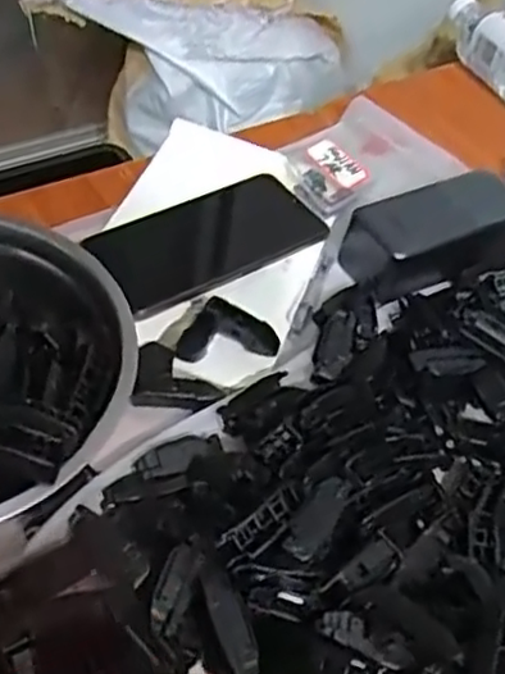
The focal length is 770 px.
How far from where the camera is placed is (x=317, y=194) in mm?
572

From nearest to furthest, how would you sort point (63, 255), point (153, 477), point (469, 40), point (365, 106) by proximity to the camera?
point (153, 477) < point (63, 255) < point (365, 106) < point (469, 40)

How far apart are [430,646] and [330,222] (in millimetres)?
316

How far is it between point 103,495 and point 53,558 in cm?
4.0

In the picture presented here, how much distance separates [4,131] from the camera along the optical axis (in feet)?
5.050

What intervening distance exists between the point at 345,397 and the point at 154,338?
12.5 cm

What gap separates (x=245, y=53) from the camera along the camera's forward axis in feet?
3.670

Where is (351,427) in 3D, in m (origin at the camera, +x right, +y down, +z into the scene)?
(0.052, 0.047, 0.422)

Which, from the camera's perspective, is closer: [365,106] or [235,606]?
[235,606]

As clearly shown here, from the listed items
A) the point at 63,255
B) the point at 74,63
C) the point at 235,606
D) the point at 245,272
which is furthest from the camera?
the point at 74,63

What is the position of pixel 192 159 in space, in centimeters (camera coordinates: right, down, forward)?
(-4.5, -13.5, 57.2)

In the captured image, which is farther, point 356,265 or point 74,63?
point 74,63

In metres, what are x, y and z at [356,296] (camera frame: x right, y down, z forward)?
(0.066, -0.027, 0.502)

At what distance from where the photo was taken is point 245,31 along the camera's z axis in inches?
43.30

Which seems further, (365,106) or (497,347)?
(365,106)

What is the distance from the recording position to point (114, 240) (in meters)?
0.520

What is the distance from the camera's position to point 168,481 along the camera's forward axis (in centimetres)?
40.5

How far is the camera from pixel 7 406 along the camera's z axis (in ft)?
1.161

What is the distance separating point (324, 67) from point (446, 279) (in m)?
0.758

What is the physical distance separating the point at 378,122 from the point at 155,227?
0.705 feet

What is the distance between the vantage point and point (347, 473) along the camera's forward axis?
396 millimetres

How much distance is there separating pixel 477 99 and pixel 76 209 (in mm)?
390

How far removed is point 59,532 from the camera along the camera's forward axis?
1.254ft
